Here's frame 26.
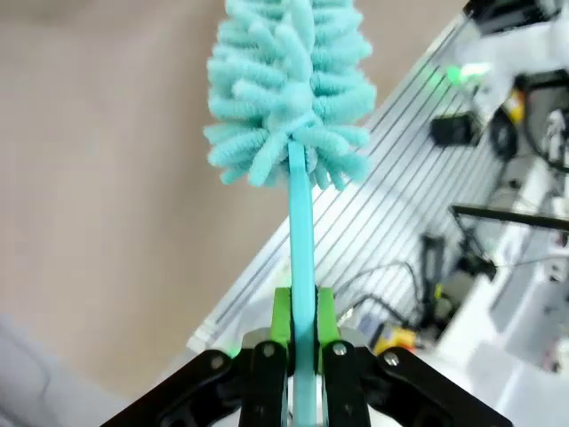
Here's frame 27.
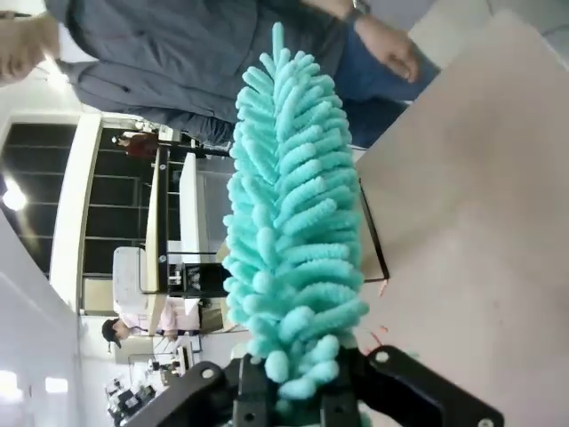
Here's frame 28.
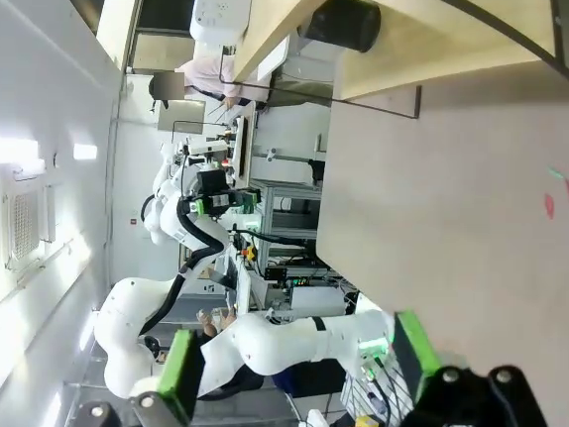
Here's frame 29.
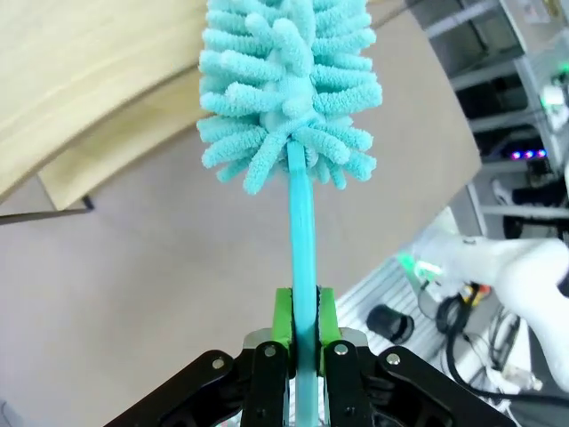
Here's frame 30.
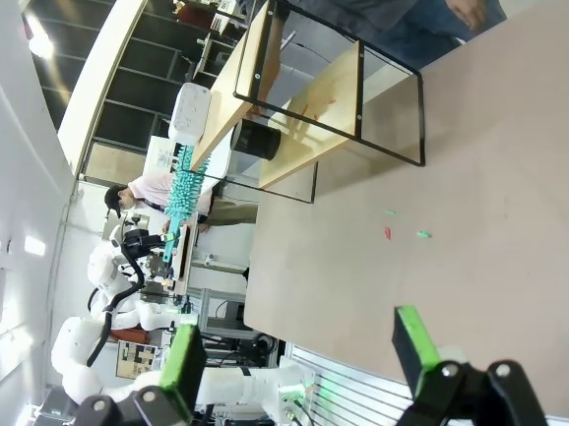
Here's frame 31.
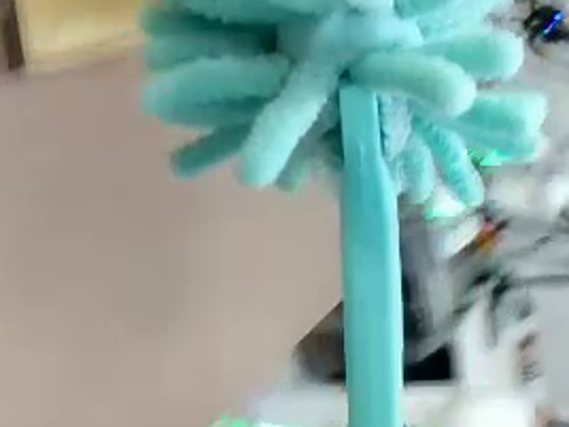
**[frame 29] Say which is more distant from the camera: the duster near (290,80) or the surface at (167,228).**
surface at (167,228)

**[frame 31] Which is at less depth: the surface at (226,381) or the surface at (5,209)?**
surface at (5,209)

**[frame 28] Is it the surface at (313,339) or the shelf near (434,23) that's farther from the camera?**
surface at (313,339)

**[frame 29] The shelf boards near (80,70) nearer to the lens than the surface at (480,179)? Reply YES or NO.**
YES.

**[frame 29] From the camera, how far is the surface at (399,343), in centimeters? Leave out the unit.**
72.4

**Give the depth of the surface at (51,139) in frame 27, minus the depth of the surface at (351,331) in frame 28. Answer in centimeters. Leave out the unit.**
412.3

